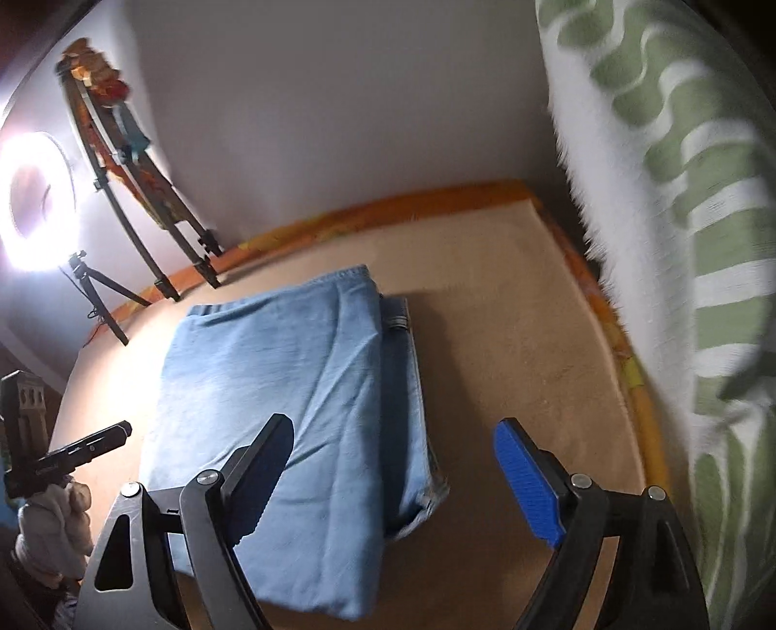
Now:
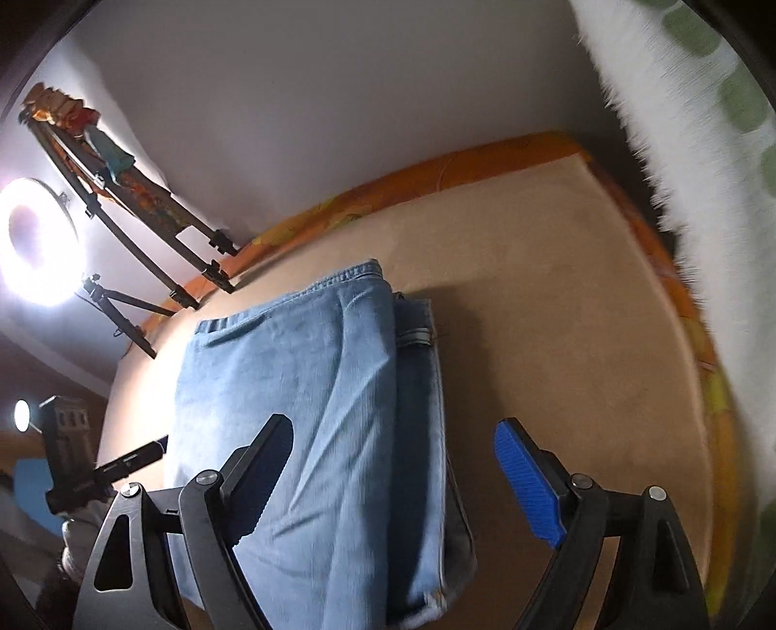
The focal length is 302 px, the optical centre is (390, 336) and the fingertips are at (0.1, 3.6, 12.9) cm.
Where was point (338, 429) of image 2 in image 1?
[337, 381]
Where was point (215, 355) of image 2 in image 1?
[213, 332]
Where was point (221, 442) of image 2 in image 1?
[219, 404]
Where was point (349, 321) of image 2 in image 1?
[346, 306]
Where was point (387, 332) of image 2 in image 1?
[376, 316]
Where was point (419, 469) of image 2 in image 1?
[401, 411]
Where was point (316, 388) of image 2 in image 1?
[316, 355]
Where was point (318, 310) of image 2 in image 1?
[319, 297]
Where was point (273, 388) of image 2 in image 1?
[275, 357]
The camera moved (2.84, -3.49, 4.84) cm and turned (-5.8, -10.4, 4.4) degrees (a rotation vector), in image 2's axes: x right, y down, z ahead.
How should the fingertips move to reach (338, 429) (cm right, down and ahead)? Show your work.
Same point in image 1: (337, 381)
Lens distortion: small
Without the rotation = (337, 381) rotated by (5.8, 10.4, -4.4) degrees = (395, 351)
Parallax in y = 351 - 429 = -78 px
Pixels from centre = 351 - 336 = 15 px
Depth = (focal length * move down - pixels from centre * move ahead) / parallax = (302 * (-3.49) - 15 * 4.84) / (-78) = (-1053.98 - 72.6) / (-78) = -1126.58 / (-78) = 14.4 cm
Right of the camera ≈ -2.6 cm
Down from the camera ≈ 4.6 cm
Offset = (right, down, depth) - fingertips = (-2.6, 4.6, 14.4) - (0.1, 3.6, 12.9) = (-2.7, 1.0, 1.5) cm
Would closing now pinch that exact spot? maybe
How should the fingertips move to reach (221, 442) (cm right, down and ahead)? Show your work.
Same point in image 1: (219, 404)
Lens distortion: large, but it mostly cancels out here
Without the rotation = (219, 404) rotated by (5.8, 10.4, -4.4) degrees = (292, 378)
Parallax in x = 292 - 221 = 71 px
Pixels from centre = 292 - 390 = -98 px
Depth = (focal length * move right - pixels from centre * move ahead) / parallax = (302 * 2.84 - (-98) * 4.84) / 71 = (857.68 - (-474.32)) / 71 = 1332 / 71 = 18.8 cm
Right of the camera ≈ -12.5 cm
Down from the camera ≈ 7.8 cm
Offset = (right, down, depth) - fingertips = (-12.5, 7.8, 18.8) - (0.1, 3.6, 12.9) = (-12.6, 4.2, 5.9) cm
Would closing now pinch that exact spot? no
